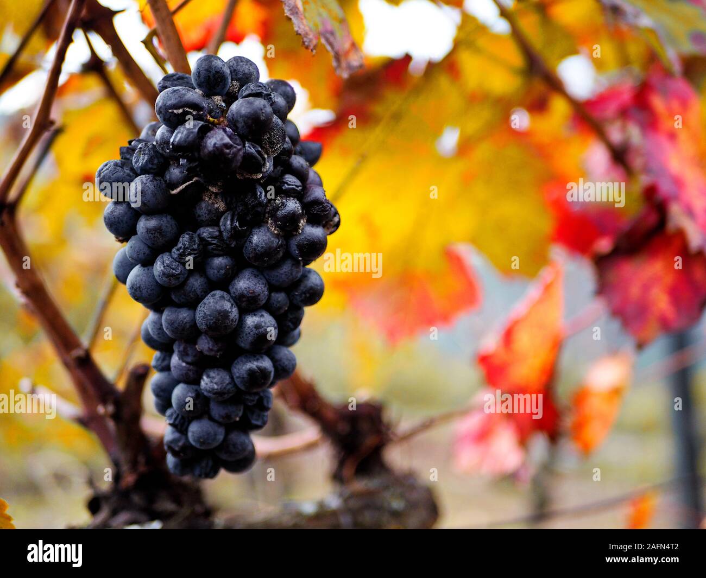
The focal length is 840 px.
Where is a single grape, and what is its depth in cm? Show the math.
Location: (253, 372)
Edges: (231, 372), (274, 372)
Apparent span = 274 − 231 = 43 px
True span ≈ 1.5 cm
Depth = focal length × true span / apparent span = 840 × 1.5 / 43 = 29.3 cm
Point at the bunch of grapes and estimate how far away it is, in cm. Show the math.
Location: (218, 253)
Edges: (212, 476), (220, 61)
Apparent span = √((220 − 212)² + (476 − 61)²) = 415 px
True span ≈ 14.2 cm
Depth = focal length × true span / apparent span = 840 × 14.2 / 415 = 28.7 cm
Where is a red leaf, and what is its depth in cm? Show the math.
Location: (529, 340)
Edges: (503, 392), (560, 266)
Apparent span = √((560 − 503)² + (392 − 266)²) = 138 px
True span ≈ 8.1 cm
Depth = focal length × true span / apparent span = 840 × 8.1 / 138 = 49.3 cm
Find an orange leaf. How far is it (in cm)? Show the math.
Location: (413, 297)
Edges: (351, 304), (479, 289)
Apparent span = √((479 − 351)² + (304 − 289)²) = 129 px
True span ≈ 8.2 cm
Depth = focal length × true span / apparent span = 840 × 8.2 / 129 = 53.4 cm
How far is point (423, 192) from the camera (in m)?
0.489
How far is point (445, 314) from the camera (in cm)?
53.4
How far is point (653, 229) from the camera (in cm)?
44.4
